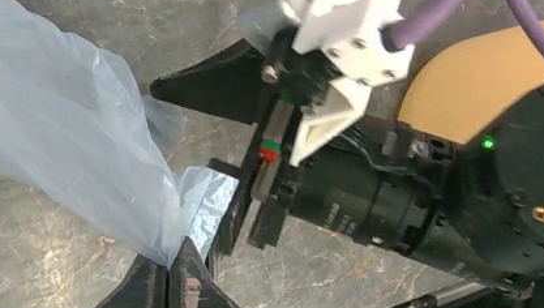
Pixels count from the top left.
[request] In terms of depth, which comes first from the camera: the point at (378, 140) or the point at (480, 191)?
[reply] the point at (480, 191)
[request] Depth to the point at (140, 80), please.
[reply] roughly 0.357 meters
[request] Camera-to-point at (497, 239) range?
[reply] roughly 0.202 meters
[request] Tell me the distance between the camera and the point at (82, 243).
[reply] roughly 0.333 meters
[request] Estimate how far from the lens the point at (93, 259) is.
[reply] roughly 0.338 meters
[request] How far does the camera sit from the point at (65, 277)?
[reply] roughly 0.327 meters
